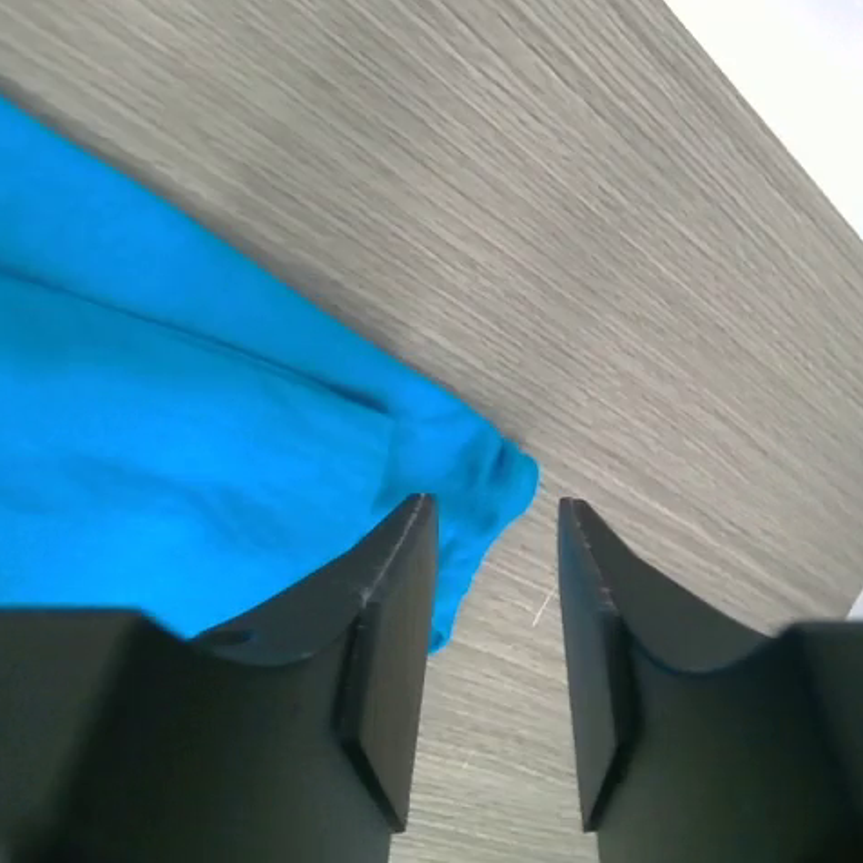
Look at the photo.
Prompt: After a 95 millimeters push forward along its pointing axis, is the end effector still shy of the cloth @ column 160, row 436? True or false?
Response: False

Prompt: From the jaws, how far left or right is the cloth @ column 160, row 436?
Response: 94 millimeters to the left, roughly.

